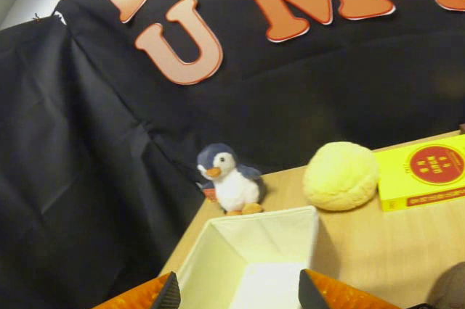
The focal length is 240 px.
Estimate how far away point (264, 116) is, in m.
0.715
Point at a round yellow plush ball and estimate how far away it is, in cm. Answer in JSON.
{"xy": [341, 175], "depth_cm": 40.9}
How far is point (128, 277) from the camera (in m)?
0.821
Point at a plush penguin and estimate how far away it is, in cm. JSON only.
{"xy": [230, 180], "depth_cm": 60.5}
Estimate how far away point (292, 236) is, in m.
0.354
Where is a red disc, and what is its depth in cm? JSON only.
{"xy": [436, 171], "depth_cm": 35.2}
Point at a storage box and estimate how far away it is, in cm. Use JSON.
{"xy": [244, 284], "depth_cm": 41.5}
